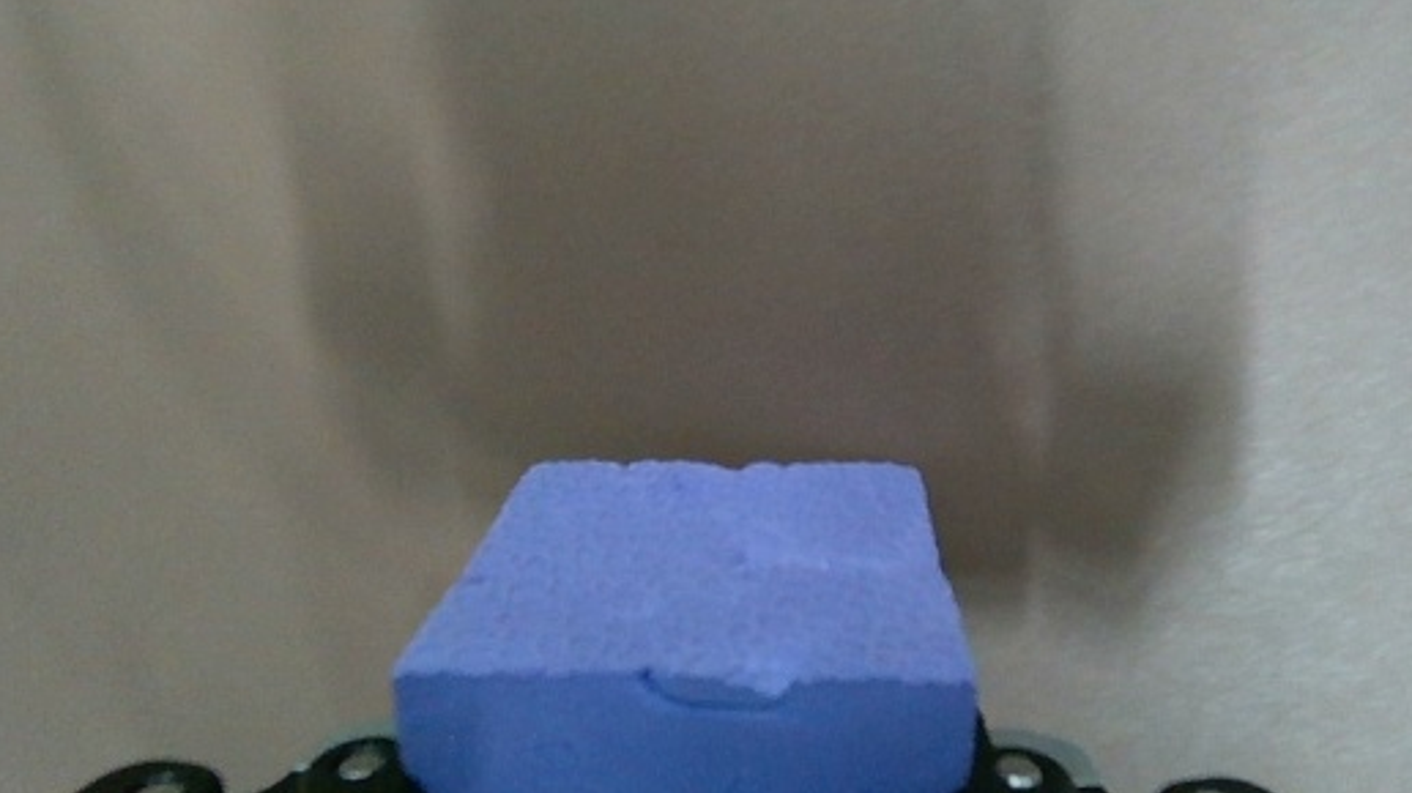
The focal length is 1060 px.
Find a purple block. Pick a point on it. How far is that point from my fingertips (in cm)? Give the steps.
Where the fingertips would meet: pixel (719, 707), depth ≈ 16.4 cm
Purple block: pixel (688, 704), depth ≈ 9.7 cm
Ahead = object depth - fingertip depth = 9.7 - 16.4 = -6.7 cm
Right of the fingertips ≈ 0.1 cm
Down from the fingertips ≈ -2.6 cm
Distance = √(ahead² + right² + down²) = √((-6.7)² + 0.1² + (-2.6)²) = 7.2 cm
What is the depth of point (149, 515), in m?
0.198
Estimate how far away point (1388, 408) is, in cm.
13.8
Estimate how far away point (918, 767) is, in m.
0.098
